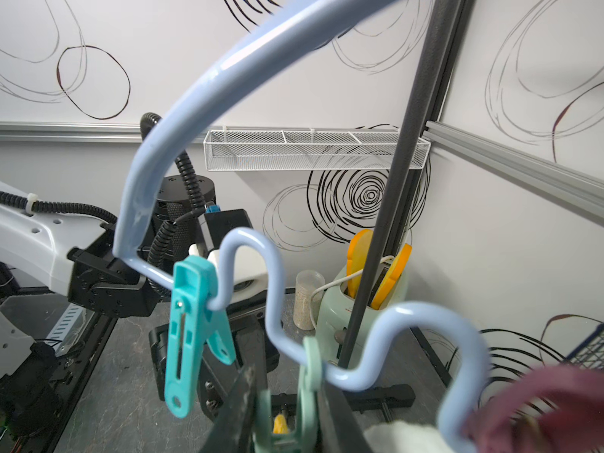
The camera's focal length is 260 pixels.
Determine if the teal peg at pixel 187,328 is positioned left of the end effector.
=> yes
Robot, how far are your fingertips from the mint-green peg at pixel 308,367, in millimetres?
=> Looks like 18 millimetres.
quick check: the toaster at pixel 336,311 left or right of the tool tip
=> Right, I think.
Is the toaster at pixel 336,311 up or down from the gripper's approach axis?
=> You'd move down.
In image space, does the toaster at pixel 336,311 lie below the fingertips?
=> No.
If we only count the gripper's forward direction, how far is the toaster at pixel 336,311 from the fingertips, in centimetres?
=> It's 28.1 centimetres.
